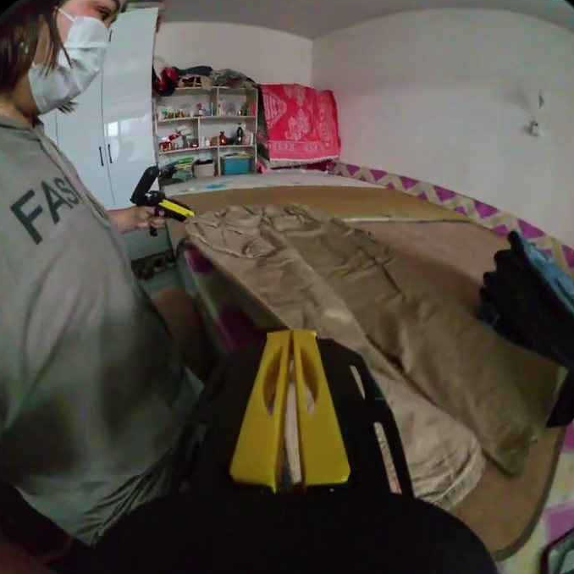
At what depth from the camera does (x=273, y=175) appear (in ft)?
8.81

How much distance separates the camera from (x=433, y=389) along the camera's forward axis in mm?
354

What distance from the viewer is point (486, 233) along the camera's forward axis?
1377 millimetres

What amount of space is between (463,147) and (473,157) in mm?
135

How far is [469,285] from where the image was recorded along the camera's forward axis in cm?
66.5

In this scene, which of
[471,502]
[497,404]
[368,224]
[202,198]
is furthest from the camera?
[202,198]

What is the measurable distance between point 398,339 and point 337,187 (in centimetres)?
189.5

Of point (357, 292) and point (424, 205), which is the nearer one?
point (357, 292)

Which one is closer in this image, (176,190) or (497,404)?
(497,404)

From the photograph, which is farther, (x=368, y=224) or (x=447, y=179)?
(x=447, y=179)

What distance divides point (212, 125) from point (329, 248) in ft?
9.65

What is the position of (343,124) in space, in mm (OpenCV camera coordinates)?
(687, -2141, 2759)

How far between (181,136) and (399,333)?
10.985 feet

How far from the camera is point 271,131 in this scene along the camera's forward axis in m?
2.65

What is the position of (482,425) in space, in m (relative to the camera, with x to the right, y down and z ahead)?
(0.339, 0.221, 0.281)

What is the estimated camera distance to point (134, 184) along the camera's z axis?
83.89 inches

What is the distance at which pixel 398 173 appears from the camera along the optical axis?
7.472ft

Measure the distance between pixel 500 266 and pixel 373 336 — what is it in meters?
0.41

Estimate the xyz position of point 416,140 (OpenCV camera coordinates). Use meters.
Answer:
(1.238, -1.518, 1.998)

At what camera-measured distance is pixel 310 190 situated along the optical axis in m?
1.85

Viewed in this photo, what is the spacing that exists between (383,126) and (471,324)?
8.717ft

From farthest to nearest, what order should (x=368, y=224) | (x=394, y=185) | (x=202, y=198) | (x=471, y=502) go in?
(x=394, y=185), (x=202, y=198), (x=368, y=224), (x=471, y=502)

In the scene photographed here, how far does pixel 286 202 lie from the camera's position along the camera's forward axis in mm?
1432
